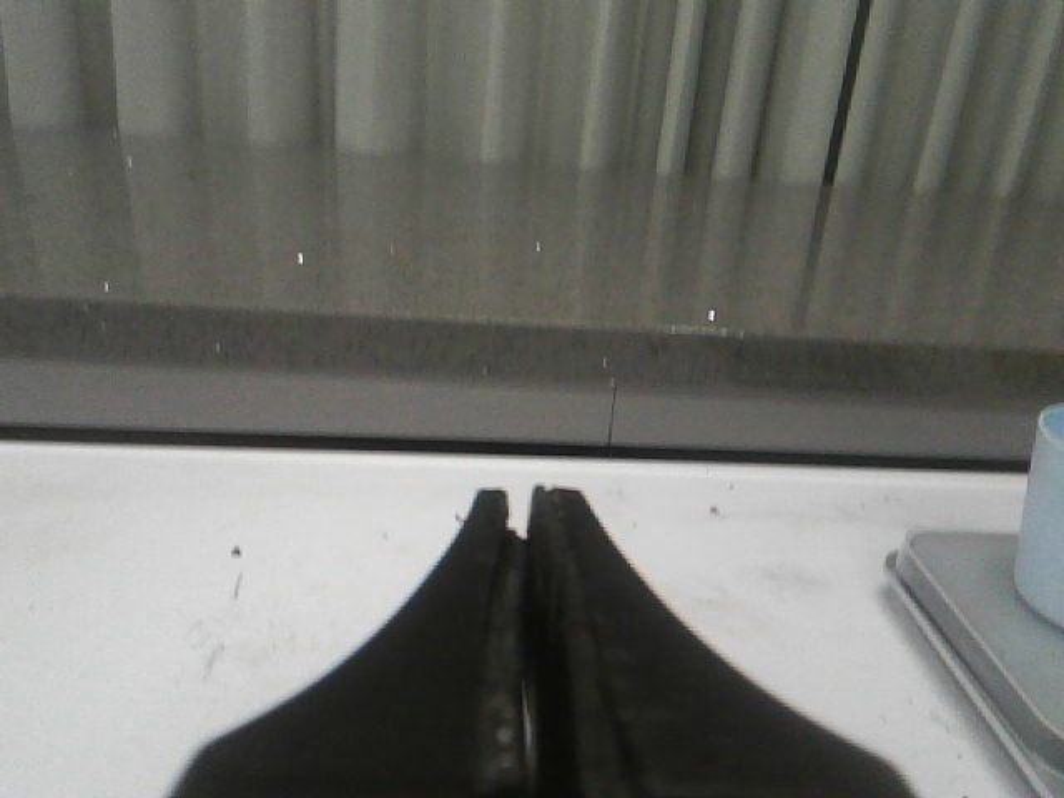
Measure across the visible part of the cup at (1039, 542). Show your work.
Actual span ≈ 8.6 cm
Edges: (1039, 419), (1039, 610)
Span in pixels = 610 - 419 = 191 px
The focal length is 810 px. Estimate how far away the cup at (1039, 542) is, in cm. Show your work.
Depth = focal length × actual span / span in pixels = 810 × 8.6 / 191 = 36.5 cm
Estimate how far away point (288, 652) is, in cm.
36.6
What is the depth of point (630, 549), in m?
0.459
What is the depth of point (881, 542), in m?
0.486
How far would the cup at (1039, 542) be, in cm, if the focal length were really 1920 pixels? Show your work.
Depth = focal length × actual span / span in pixels = 1920 × 8.6 / 191 = 86.5 cm
